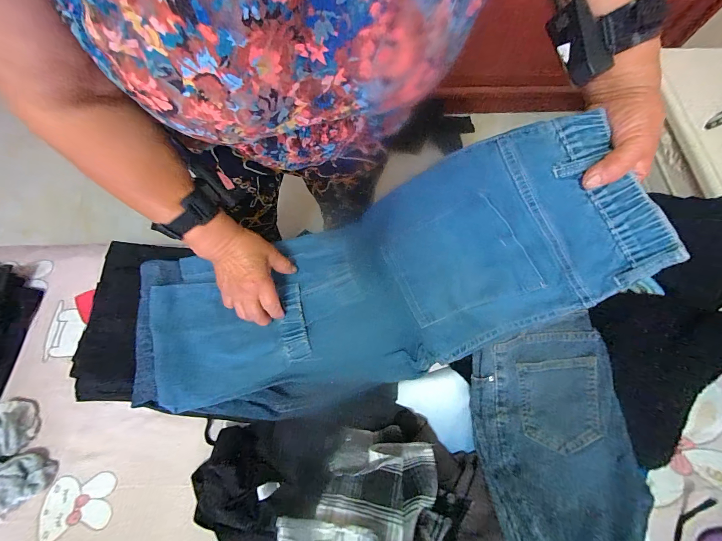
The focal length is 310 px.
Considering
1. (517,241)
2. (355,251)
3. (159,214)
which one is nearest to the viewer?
(159,214)

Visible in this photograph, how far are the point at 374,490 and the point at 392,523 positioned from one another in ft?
0.11

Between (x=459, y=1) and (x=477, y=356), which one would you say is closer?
(x=459, y=1)

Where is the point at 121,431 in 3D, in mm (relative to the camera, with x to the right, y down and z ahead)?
(-357, 240, 457)

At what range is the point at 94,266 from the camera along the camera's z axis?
54.6 cm

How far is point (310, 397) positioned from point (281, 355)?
0.08 metres

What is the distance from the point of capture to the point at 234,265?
0.40 m

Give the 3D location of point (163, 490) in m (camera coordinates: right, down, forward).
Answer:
(-0.281, 0.312, 0.435)

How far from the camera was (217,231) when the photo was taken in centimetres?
38.3

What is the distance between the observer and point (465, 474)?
1.401 feet

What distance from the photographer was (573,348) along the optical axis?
459mm

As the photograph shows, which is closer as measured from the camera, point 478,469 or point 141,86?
point 141,86

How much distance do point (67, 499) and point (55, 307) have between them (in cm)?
28.9

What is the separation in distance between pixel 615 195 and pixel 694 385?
0.44m

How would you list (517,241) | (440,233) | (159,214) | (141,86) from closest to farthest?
(141,86)
(159,214)
(517,241)
(440,233)

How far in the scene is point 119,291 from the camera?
492 mm

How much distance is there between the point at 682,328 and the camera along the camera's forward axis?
21.20 inches

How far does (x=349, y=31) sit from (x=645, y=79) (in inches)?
11.46

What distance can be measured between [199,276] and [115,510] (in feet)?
1.14

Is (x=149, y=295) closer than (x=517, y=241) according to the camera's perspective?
No

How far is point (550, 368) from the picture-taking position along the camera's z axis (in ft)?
1.52

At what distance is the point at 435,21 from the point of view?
0.656 ft

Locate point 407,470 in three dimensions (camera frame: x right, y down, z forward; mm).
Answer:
(55, 237, 361)
